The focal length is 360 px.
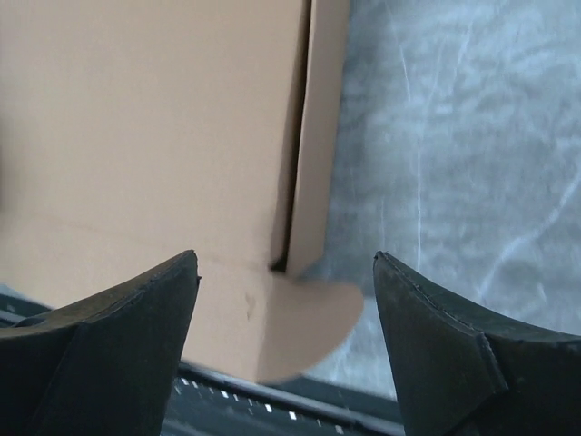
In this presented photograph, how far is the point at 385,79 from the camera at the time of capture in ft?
0.73

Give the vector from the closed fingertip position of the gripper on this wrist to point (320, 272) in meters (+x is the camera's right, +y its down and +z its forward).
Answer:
(0.022, 0.022, 0.106)

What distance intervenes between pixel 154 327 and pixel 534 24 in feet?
0.77

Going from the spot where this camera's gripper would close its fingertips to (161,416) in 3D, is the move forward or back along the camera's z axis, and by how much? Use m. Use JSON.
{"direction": "back", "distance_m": 0.039}

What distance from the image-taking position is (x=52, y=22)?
24.0cm

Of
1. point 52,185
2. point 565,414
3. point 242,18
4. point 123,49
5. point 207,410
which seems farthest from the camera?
point 207,410

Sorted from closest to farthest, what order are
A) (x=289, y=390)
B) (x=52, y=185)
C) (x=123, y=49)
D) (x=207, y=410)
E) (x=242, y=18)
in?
(x=242, y=18)
(x=123, y=49)
(x=52, y=185)
(x=289, y=390)
(x=207, y=410)

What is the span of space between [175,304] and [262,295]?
6.6 centimetres

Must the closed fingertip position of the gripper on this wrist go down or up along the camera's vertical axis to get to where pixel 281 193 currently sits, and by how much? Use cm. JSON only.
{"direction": "up", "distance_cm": 3.0}

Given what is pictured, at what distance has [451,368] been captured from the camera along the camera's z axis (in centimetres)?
7.3

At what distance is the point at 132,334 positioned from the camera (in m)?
0.09

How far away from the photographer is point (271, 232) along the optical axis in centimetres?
18.2

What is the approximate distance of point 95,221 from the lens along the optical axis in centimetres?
22.8

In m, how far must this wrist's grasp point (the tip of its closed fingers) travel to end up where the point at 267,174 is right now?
0.05

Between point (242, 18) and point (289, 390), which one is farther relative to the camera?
point (289, 390)

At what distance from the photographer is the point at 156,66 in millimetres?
208

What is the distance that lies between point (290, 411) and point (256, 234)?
0.563ft

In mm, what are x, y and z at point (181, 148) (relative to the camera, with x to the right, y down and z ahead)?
(-67, -39, 204)

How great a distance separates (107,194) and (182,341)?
138mm

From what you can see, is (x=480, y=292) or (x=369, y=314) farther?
(x=369, y=314)

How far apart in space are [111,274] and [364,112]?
190mm

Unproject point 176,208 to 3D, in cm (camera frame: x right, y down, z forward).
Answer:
(-6.9, -0.4, 20.3)

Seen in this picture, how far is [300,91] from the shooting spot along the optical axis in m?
0.18

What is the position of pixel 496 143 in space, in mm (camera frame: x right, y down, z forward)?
(115, -42, 205)

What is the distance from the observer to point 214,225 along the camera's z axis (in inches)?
7.62

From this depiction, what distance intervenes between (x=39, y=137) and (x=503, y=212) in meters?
0.31
